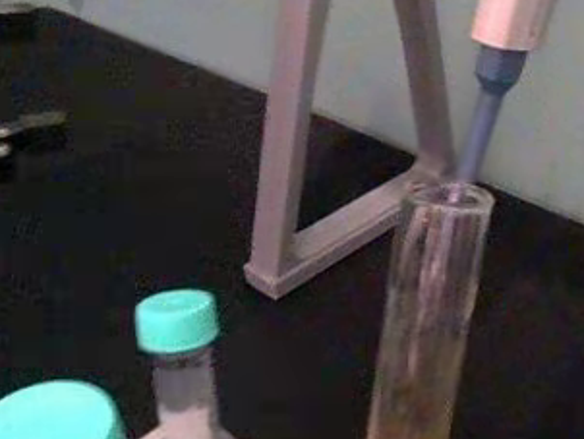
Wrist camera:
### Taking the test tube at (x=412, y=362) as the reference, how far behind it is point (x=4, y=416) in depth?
0.030 m

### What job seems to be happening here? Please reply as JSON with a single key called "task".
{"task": "using a pipette-like tool at the mouth of a clear tube"}

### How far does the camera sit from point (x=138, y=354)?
0.384 m

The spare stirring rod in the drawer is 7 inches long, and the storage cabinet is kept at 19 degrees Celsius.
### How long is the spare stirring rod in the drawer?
The spare stirring rod is 7 inches long.

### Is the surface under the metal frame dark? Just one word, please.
Yes

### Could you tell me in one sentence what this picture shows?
A clear tube with a pipette-like tool at its mouth stands on a black surface, near a grey metal frame and containers with turquoise lids.

